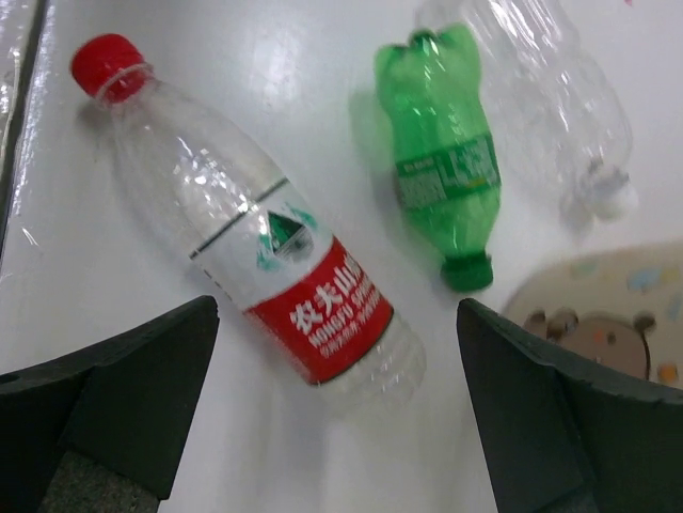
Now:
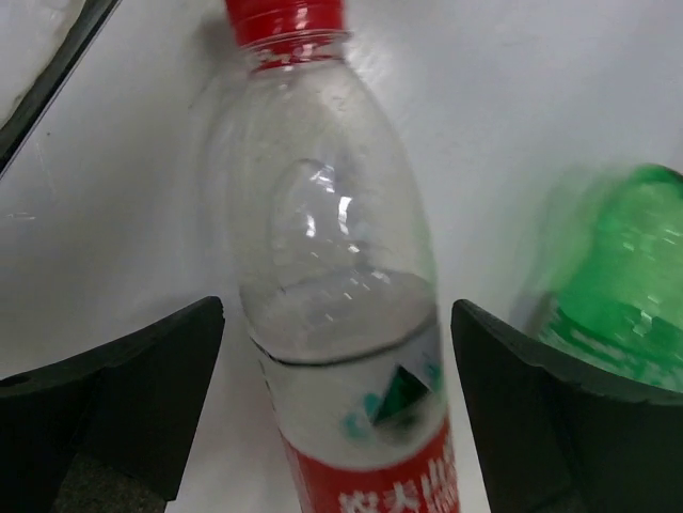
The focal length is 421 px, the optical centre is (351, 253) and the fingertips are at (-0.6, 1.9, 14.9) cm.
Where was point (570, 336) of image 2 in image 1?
[404, 170]
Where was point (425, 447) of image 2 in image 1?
[323, 259]
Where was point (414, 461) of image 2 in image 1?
[320, 269]
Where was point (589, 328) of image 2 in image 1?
[411, 157]
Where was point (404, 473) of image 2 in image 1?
[319, 280]
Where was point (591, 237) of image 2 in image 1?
[387, 112]
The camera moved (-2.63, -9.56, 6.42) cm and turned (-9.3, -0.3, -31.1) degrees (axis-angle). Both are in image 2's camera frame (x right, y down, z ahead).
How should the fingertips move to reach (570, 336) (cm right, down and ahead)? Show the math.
Match in image 1: (404, 170)
Lens distortion: small
With the camera's turn undone = (404, 170) rotated by (9.3, 0.3, 31.1) degrees = (464, 142)
Disparity in y = 142 - 336 = -194 px
Pixels from centre = 142 - 253 = -111 px
Depth = (focal length * move down - pixels from centre * move ahead) / disparity = (421 * (-9.56) - (-111) * 6.42) / (-194) = (-4024.76 - (-712.62)) / (-194) = -3312.14 / (-194) = 17.1 cm
Right of the camera = (x - centre x) * depth / focal length = (570 - 351) * 17.1 / 421 = 8.9 cm
Down from the camera = (y - centre y) * depth / focal length = (336 - 253) * 17.1 / 421 = 3.4 cm
From the fingertips = (right, down, depth) - fingertips = (8.9, 3.4, 17.1) - (-0.6, 1.9, 14.9) = (9.5, 1.5, 2.2) cm
Would the fingertips close on that exact spot? no
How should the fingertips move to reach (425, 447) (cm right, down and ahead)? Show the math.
Match in image 1: (323, 259)
Lens distortion: small
With the camera's turn undone = (323, 259) rotated by (9.3, 0.3, 31.1) degrees = (344, 179)
Disparity in y = 179 - 447 = -268 px
Pixels from centre = 179 - 253 = -74 px
Depth = (focal length * move down - pixels from centre * move ahead) / disparity = (421 * (-9.56) - (-74) * 6.42) / (-268) = (-4024.76 - (-475.08)) / (-268) = -3549.68 / (-268) = 13.2 cm
Right of the camera = (x - centre x) * depth / focal length = (425 - 351) * 13.2 / 421 = 2.3 cm
Down from the camera = (y - centre y) * depth / focal length = (447 - 253) * 13.2 / 421 = 6.1 cm
From the fingertips = (right, down, depth) - fingertips = (2.3, 6.1, 13.2) - (-0.6, 1.9, 14.9) = (2.9, 4.2, -1.7) cm
Would the fingertips close on that exact spot? maybe
